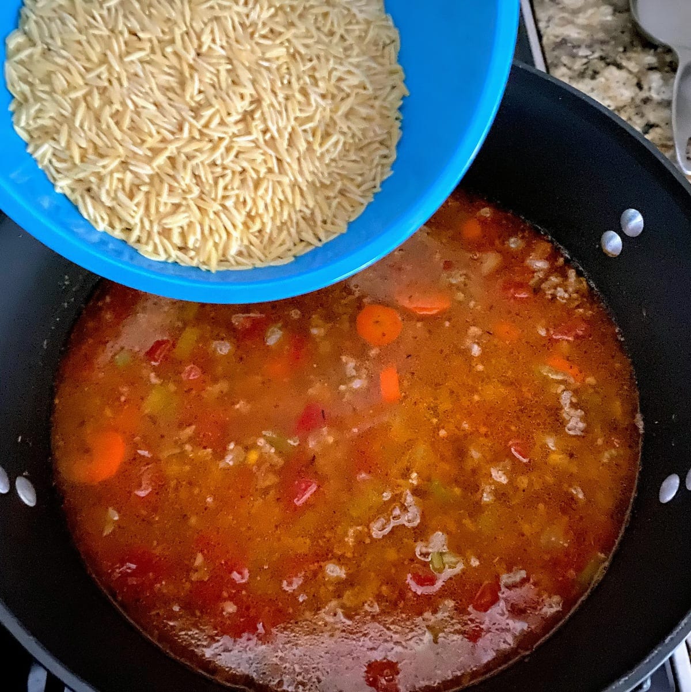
Based on the photo, the length of the sliced carrot round at (x=99, y=458) is estimated at 3.0 centimeters.
The sliced carrot round at (x=99, y=458) is at a depth of 46.8 centimeters.
